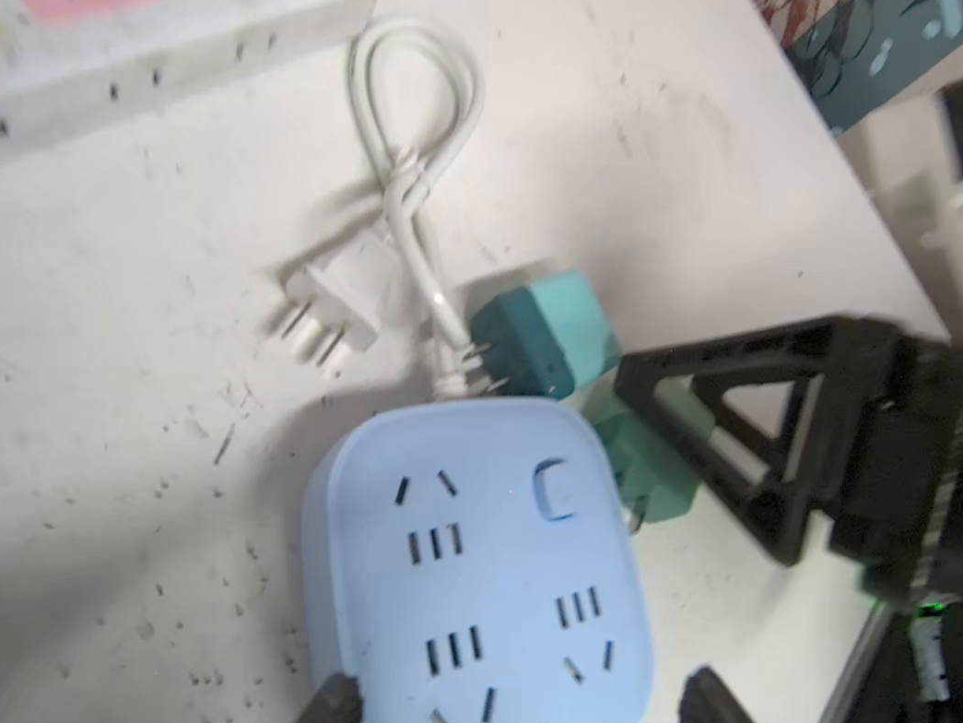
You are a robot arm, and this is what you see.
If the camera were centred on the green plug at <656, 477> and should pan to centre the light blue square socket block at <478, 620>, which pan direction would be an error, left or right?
right
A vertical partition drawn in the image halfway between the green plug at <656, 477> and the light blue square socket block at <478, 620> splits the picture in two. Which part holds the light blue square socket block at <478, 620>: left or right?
left
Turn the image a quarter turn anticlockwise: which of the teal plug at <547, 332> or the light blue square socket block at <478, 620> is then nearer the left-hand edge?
the teal plug
